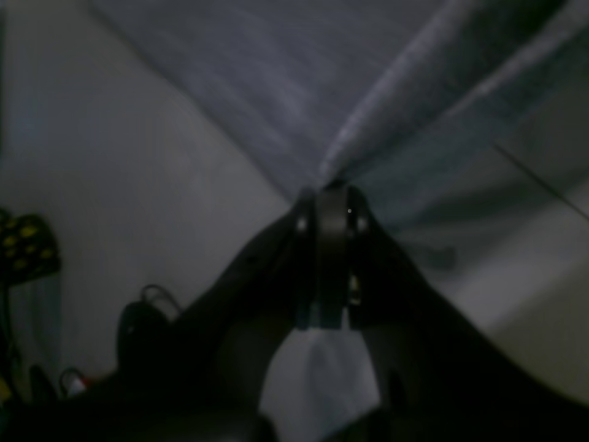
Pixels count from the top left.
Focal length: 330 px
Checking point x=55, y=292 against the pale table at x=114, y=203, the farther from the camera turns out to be point x=55, y=292.
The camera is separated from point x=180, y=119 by 239 millimeters.
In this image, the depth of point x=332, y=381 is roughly 223 millimeters.
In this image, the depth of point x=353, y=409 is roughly 219 millimeters.
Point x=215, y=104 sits 213 millimeters from the camera.
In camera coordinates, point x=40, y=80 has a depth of 344 millimeters.
